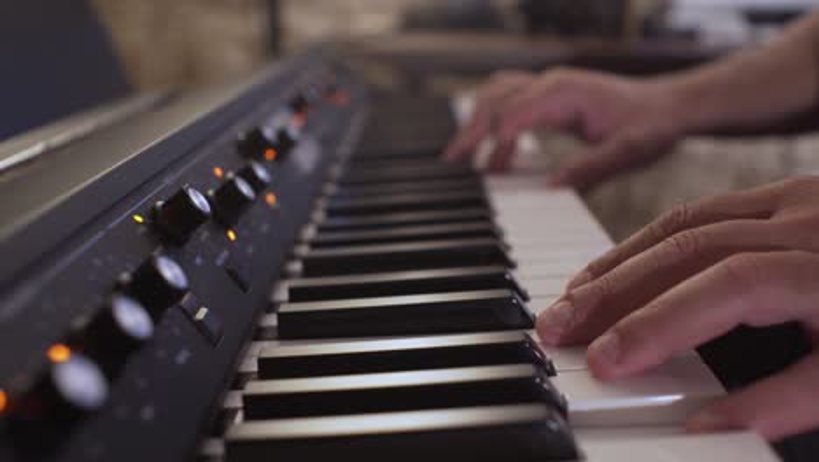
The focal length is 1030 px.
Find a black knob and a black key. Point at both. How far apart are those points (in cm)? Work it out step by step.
Black knob: at (58, 401), depth ≈ 23.9 cm
Black key: at (399, 392), depth ≈ 29.3 cm
Offset across the image ≈ 7.9 cm
Depth offset = 29.3 − 23.9 = 5.4 cm
Total distance = √(offset across the image² + depth offset²) = √(7.9² + 5.4²) = 9.6 cm
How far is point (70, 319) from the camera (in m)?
0.26
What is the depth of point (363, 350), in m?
0.31
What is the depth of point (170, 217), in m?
0.31
